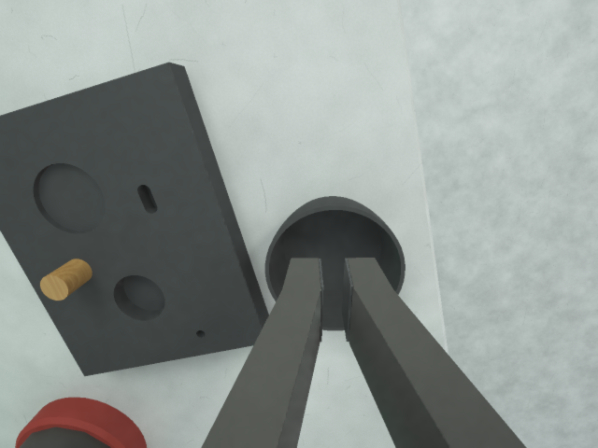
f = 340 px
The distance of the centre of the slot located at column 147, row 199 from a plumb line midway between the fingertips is 93 mm.
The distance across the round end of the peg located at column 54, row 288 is 15 mm.
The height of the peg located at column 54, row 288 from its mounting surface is 19 mm.
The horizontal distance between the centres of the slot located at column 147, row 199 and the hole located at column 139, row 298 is 61 mm.
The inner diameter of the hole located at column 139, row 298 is 30 mm.
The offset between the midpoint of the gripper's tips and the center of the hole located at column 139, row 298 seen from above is 118 mm.
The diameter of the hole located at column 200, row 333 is 5 mm.
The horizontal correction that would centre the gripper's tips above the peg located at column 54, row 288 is 142 mm.
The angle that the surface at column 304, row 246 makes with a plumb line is 90 deg.
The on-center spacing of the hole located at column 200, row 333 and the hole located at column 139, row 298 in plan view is 41 mm.
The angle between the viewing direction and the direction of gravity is 20 deg.
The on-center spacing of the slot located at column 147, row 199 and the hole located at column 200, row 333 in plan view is 85 mm.
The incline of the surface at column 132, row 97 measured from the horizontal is 0 deg.
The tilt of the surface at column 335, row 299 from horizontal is 80 deg.
